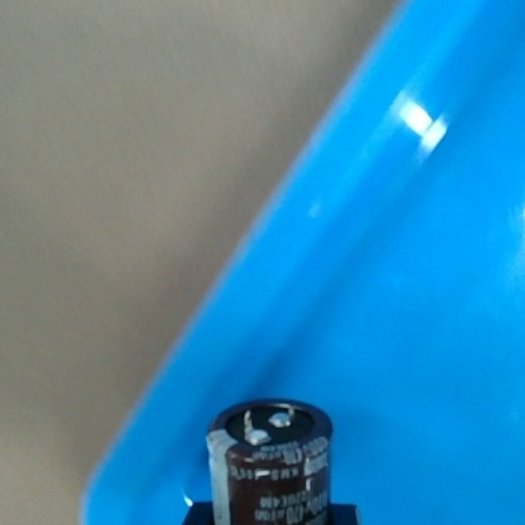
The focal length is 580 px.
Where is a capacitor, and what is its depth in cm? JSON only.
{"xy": [273, 506], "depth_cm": 13.6}
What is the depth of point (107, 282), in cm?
18.4
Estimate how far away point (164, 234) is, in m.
0.178
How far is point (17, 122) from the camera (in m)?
0.173
